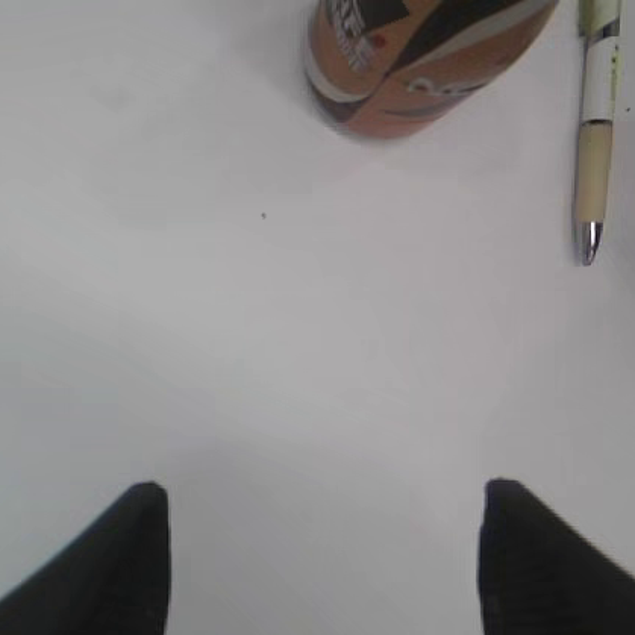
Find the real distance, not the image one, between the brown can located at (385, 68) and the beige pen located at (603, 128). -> 0.123 meters
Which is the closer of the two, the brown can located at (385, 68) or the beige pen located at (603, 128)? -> the brown can
